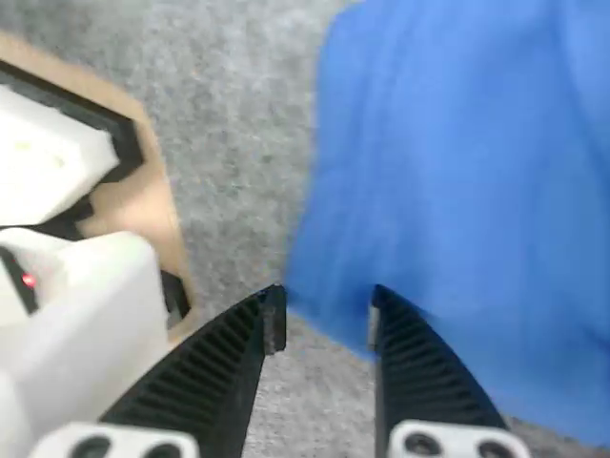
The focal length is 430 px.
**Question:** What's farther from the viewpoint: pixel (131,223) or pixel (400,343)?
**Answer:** pixel (131,223)

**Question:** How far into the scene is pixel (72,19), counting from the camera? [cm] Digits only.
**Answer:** 11.3

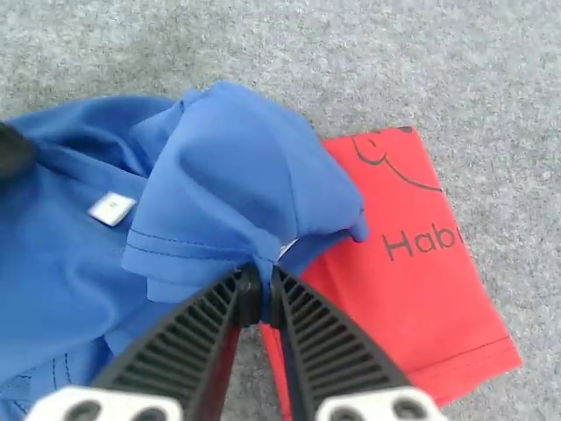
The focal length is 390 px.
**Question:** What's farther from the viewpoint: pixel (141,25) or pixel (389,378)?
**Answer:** pixel (141,25)

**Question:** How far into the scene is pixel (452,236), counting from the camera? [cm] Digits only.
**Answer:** 25.0

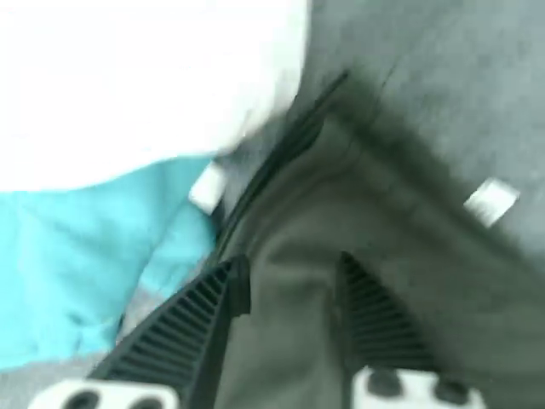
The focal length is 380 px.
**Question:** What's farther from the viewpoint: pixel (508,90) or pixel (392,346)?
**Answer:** pixel (508,90)

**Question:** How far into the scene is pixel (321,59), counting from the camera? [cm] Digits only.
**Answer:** 15.6

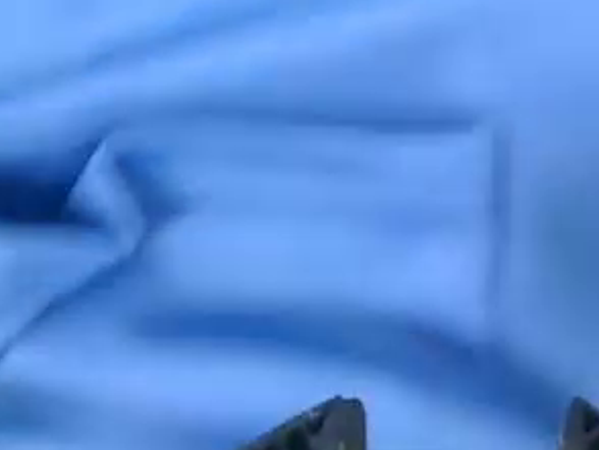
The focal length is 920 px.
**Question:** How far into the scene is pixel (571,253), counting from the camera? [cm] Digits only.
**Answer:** 17.3

